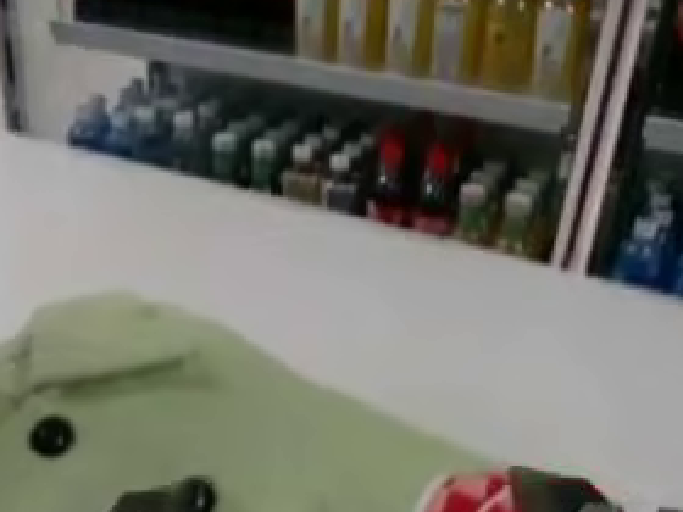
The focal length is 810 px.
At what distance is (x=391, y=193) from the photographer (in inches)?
49.70

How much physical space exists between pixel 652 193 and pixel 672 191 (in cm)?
4.4

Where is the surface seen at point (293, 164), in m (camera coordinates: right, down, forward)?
(-0.077, -0.146, 1.324)

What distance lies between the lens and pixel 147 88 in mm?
1665

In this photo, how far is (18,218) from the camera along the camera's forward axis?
485 millimetres

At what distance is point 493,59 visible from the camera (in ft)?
3.820

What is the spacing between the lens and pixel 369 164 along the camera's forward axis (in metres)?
1.350

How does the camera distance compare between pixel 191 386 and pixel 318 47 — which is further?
pixel 318 47

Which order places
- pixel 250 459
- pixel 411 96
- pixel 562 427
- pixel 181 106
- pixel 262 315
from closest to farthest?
pixel 250 459 → pixel 562 427 → pixel 262 315 → pixel 411 96 → pixel 181 106

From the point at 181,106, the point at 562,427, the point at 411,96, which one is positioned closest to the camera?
the point at 562,427

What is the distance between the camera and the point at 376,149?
139.1 cm

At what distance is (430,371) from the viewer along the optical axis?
1.193 ft

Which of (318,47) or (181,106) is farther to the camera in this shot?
(181,106)

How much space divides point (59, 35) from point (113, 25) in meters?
0.128

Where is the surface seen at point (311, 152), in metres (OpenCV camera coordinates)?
(-0.050, -0.166, 1.327)

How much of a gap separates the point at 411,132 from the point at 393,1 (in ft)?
0.772

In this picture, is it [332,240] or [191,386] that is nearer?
[191,386]

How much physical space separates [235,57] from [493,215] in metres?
0.470

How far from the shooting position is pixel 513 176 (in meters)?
1.347

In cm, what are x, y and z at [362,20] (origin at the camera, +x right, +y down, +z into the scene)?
(3.0, -34.1, 121.0)

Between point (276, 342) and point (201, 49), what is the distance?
100.6 centimetres

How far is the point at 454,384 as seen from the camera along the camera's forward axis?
0.357m

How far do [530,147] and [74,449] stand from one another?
1183mm
